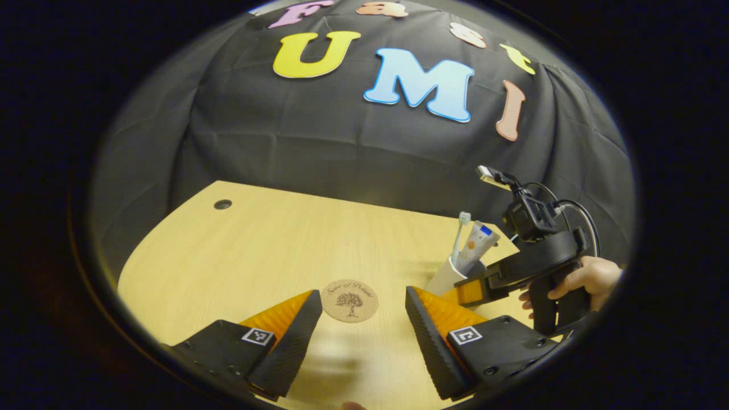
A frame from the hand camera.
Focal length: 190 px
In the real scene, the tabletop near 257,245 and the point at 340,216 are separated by 10.3 inches, point to point.
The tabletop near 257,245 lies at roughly 13.3 inches from the camera.
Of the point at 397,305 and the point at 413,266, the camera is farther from the point at 413,266.
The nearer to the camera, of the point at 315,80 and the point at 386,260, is the point at 386,260.
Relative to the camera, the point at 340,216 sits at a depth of 20.9 inches.
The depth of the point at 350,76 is 21.3 inches.
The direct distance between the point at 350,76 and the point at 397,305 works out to 33.6 inches.
